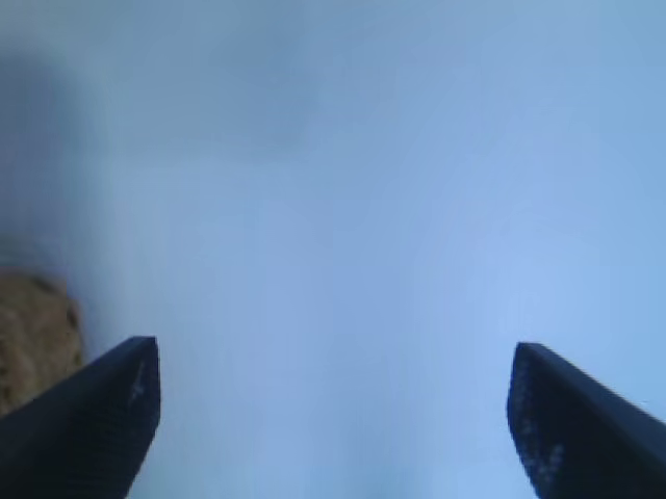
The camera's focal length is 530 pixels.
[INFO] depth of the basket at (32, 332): 22.5 cm
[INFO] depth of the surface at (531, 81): 28.4 cm
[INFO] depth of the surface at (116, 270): 29.7 cm
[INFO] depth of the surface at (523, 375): 11.5 cm
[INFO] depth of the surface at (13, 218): 29.2 cm
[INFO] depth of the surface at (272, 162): 28.9 cm
